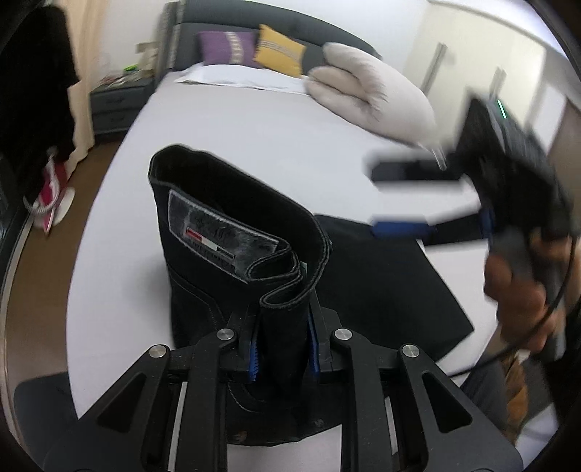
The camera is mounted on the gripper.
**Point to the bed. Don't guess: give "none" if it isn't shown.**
(254, 134)

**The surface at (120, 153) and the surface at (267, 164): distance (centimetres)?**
35.8

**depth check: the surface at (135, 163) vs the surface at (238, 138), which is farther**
surface at (238, 138)

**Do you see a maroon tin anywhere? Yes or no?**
No.

